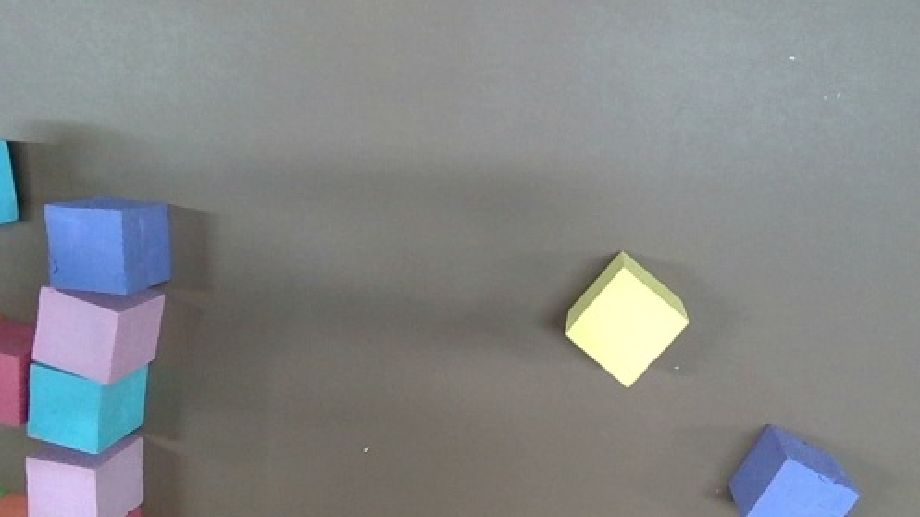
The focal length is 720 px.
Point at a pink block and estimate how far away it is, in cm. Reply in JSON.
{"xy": [100, 338], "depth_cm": 52.4}
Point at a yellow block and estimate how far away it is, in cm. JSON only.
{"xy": [626, 315], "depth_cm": 48.1}
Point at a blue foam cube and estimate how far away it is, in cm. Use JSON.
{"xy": [795, 495], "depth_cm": 49.7}
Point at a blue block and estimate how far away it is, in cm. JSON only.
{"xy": [108, 241], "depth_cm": 50.7}
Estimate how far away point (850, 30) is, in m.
0.482
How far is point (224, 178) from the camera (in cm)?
55.0
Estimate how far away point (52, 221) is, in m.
0.508
